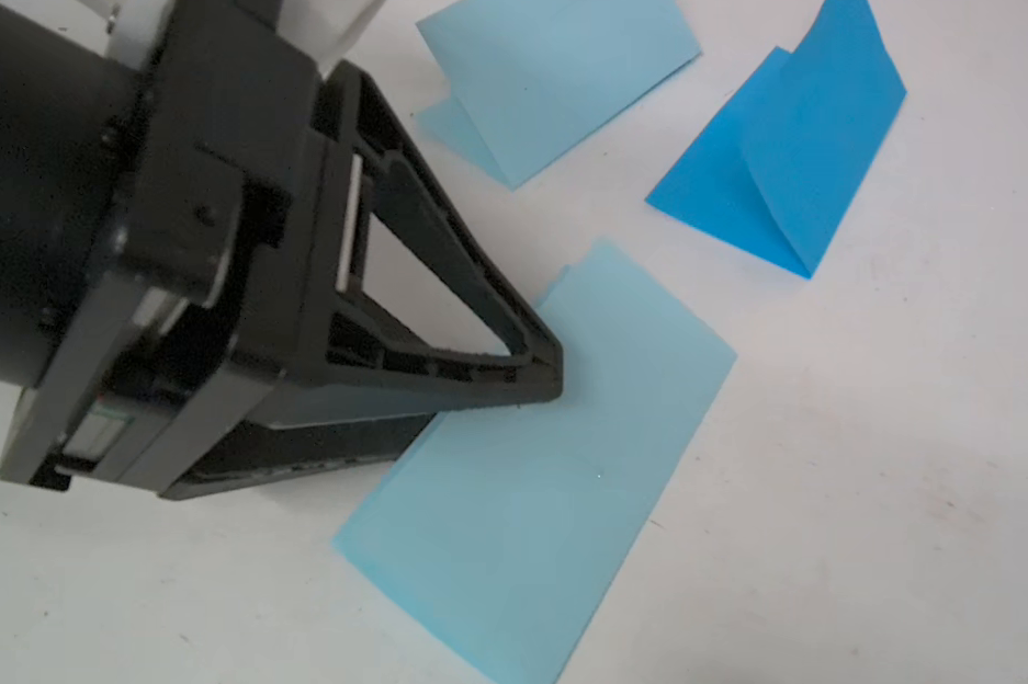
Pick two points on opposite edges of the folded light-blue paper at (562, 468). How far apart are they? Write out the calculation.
True size ≈ 12.4 cm
Edge pixels: (428, 632), (692, 313)
Size in pixels = sqrt((692 - 428)^2 + (632 - 313)^2) = 414 px
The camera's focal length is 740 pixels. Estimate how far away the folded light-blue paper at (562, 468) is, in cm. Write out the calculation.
Distance from the camera = focal length * true size / size in pixels = 740 * 12.4 / 414 = 22.2 cm
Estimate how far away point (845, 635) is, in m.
0.183
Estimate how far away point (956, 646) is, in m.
0.182
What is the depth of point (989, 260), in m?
0.260
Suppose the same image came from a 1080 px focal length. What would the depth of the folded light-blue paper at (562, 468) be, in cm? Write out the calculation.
Distance from the camera = focal length * true size / size in pixels = 1080 * 12.4 / 414 = 32.3 cm
